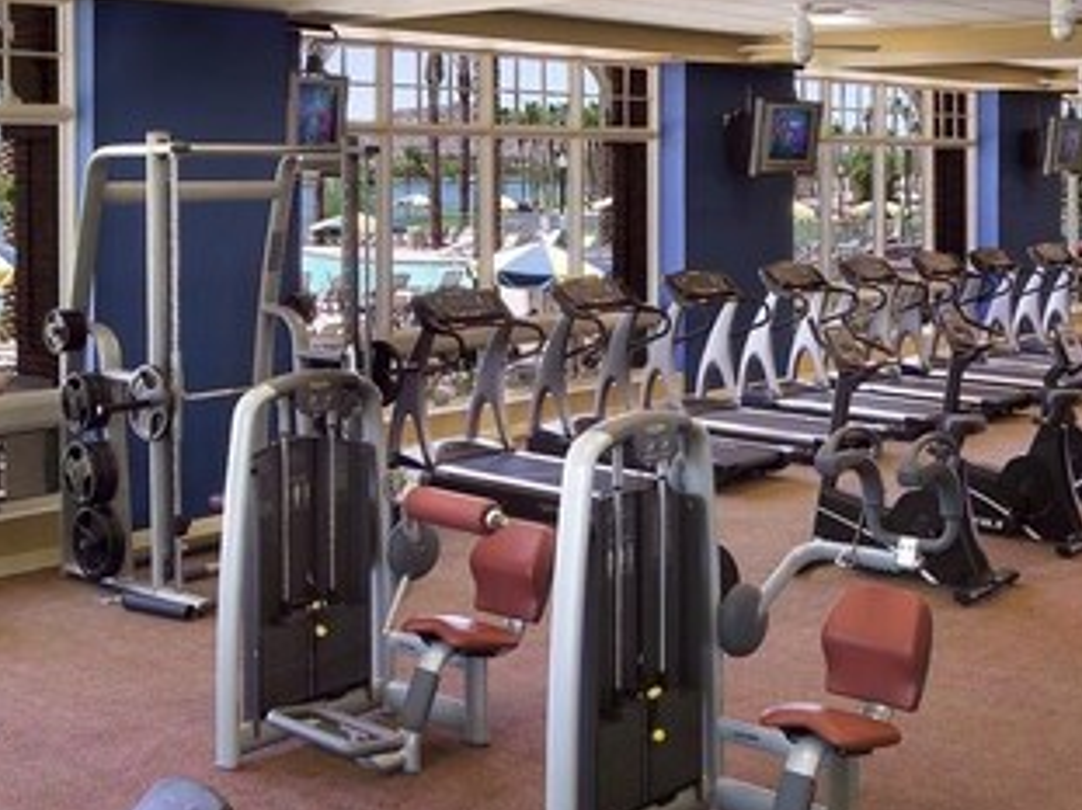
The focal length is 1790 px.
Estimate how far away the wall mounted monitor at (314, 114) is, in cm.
827.3
